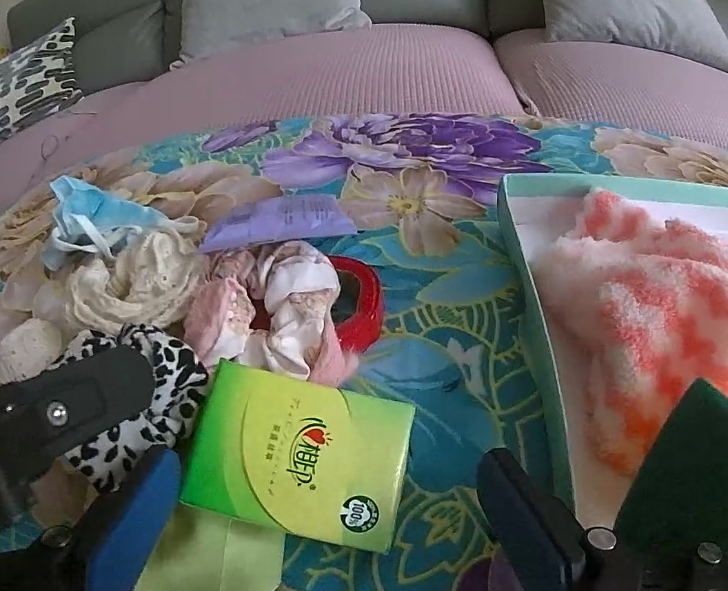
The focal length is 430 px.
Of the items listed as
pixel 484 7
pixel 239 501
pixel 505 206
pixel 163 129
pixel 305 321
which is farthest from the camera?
pixel 484 7

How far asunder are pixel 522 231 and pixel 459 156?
9.5 cm

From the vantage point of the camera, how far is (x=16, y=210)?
0.36 m

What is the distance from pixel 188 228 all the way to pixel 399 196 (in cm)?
12.8

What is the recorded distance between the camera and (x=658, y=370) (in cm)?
10.9

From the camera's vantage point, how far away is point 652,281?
4.61 inches

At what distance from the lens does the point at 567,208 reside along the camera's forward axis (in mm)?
197

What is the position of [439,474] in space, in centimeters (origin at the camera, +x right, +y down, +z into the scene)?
(2.6, 6.0, 13.3)

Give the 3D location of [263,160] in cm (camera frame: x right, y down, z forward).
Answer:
(-7.5, -10.5, 31.0)

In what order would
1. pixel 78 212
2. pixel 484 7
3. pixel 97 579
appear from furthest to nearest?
1. pixel 484 7
2. pixel 78 212
3. pixel 97 579

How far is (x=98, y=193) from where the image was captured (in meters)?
0.24

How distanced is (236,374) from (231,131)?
12.71 inches

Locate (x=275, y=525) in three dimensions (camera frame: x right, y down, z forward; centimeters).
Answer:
(-2.3, 6.3, 10.2)

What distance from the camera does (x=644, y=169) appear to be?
0.25m

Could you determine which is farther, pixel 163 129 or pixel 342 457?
pixel 163 129

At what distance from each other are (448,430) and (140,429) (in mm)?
102

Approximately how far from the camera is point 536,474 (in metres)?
0.13

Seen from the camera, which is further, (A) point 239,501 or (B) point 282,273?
(B) point 282,273

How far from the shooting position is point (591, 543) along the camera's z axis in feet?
0.21

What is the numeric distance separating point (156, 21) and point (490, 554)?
4.094ft

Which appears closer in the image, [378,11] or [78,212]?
[78,212]

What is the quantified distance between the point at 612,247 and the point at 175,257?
0.600 ft

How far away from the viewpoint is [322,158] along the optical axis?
0.979ft
